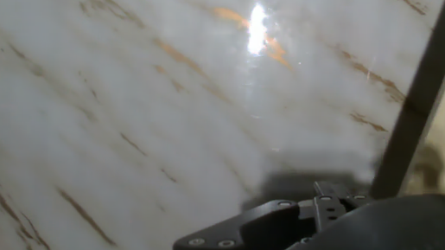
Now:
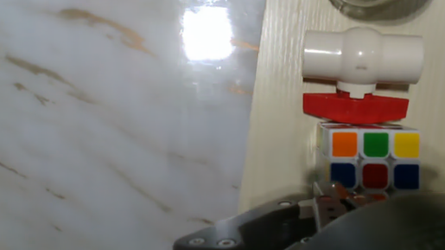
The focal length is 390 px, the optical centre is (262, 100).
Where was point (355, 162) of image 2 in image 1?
out of view
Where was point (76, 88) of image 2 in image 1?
[213, 80]
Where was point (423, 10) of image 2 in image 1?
out of view
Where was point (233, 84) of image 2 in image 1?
[359, 111]
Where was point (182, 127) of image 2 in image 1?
[301, 139]
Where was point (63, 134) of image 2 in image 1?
[191, 119]
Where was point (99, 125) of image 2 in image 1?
[226, 119]
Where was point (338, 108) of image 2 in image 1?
out of view
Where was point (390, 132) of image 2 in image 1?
out of view
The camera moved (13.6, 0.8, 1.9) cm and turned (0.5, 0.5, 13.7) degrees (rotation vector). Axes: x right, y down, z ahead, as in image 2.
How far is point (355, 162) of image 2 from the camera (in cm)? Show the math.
Same point in image 1: out of view, so can't triangulate
Depth ≈ 23.5 cm
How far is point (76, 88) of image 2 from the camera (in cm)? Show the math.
Same point in image 1: (213, 80)
Lens distortion: small
Without the rotation = (213, 80) rotated by (-0.5, -0.5, -13.7) degrees = (207, 96)
Disparity in x = 207 − 76 = 131 px
Pixels from centre = 207 − 262 = -55 px
Depth = (focal length × move right − pixels from centre × move ahead) / disparity = (390 × 13.6 − (-55) × 1.9) / 131 = (5304 − (-104.5)) / 131 = 5408.5 / 131 = 41.3 cm
